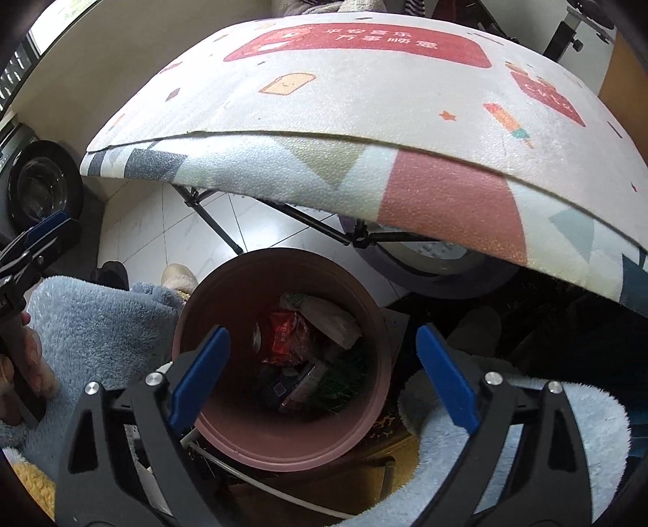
1. I want the depth gap: how far behind the pale wrapper at (327,314) is the round appliance at (438,268)? [mm] Answer in JSON.
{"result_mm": 56}
2. Camera distance of the bin at (283,441)? [mm] Answer in JSON.
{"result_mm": 254}
3. how far away is the spot at (324,189) from the camera in this shot
[mm] Answer in JSON.
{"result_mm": 132}
